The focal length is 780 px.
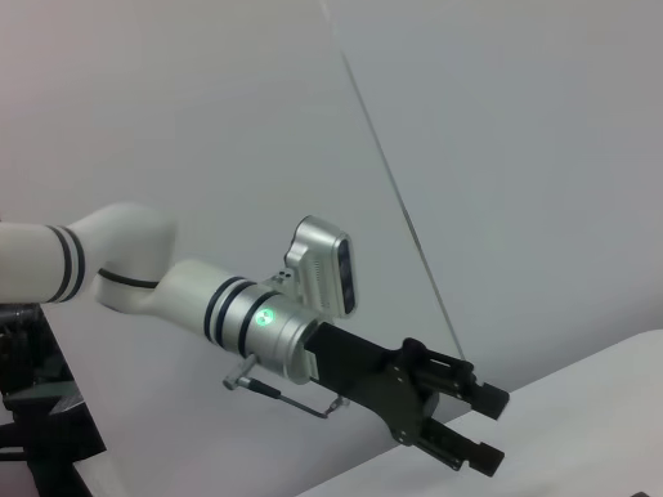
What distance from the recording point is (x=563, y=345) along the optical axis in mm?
922

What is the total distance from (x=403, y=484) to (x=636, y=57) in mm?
565

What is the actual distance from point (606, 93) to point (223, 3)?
1.472ft

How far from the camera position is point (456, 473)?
68.8 centimetres

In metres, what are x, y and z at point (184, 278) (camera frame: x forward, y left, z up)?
(0.661, 0.124, -0.026)

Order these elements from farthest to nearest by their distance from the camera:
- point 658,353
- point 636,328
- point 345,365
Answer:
point 636,328 → point 658,353 → point 345,365

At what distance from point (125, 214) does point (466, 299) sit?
417 mm

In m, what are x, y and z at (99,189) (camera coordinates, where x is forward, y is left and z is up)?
(0.824, 0.241, 0.061)

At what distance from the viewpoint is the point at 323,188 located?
2.906 ft

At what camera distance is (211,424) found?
2.721ft

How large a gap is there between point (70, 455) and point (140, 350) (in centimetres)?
105.5

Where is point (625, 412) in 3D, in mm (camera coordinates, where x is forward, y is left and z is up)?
(674, -255, -143)

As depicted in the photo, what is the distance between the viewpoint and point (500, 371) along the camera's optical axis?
3.004ft

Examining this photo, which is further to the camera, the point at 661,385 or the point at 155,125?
the point at 155,125

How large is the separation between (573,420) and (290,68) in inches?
18.50

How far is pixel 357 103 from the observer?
888 millimetres

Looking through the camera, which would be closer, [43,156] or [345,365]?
[345,365]

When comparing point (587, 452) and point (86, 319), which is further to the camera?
point (86, 319)

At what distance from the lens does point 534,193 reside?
0.914 m

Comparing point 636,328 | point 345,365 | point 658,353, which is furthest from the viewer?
point 636,328

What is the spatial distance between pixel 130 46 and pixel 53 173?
152 millimetres

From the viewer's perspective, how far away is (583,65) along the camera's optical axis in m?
0.913

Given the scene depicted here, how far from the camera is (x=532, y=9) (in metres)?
0.905
